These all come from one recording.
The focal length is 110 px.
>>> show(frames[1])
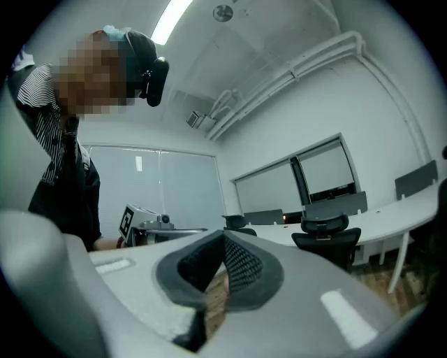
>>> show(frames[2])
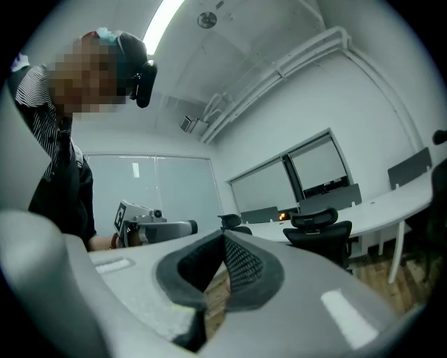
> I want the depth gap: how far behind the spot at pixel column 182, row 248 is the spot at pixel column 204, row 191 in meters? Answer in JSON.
{"value_m": 2.03}
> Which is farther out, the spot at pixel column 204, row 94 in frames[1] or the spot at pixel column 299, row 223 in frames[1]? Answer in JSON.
{"value": "spot at pixel column 204, row 94 in frames[1]"}
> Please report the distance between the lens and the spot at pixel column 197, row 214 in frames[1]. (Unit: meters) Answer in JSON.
{"value_m": 1.76}
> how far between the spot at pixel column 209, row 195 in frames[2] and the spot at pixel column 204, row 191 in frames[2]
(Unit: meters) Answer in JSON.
{"value_m": 0.14}
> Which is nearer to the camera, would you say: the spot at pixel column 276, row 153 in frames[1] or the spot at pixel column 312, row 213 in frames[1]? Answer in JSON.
{"value": "spot at pixel column 312, row 213 in frames[1]"}
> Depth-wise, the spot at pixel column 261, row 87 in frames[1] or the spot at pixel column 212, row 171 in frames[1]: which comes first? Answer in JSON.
{"value": "spot at pixel column 261, row 87 in frames[1]"}
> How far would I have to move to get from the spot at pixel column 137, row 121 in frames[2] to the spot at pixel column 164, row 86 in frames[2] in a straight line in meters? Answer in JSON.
{"value_m": 0.93}
